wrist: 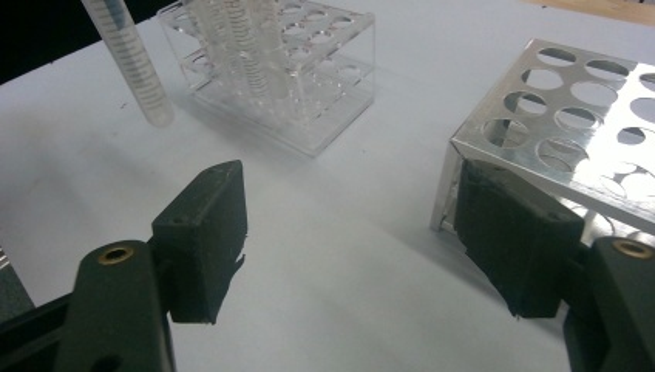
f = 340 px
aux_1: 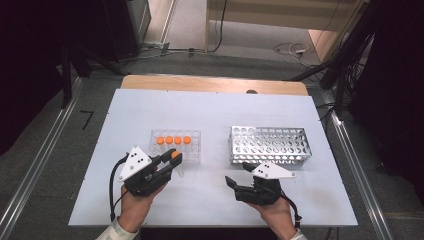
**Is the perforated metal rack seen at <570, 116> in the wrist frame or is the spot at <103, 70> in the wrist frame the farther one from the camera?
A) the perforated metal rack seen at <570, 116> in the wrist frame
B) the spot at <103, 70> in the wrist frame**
B

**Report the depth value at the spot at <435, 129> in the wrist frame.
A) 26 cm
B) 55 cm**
A

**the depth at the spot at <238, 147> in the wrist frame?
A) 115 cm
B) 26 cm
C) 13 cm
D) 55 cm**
B

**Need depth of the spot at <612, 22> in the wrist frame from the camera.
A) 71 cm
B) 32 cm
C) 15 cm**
B

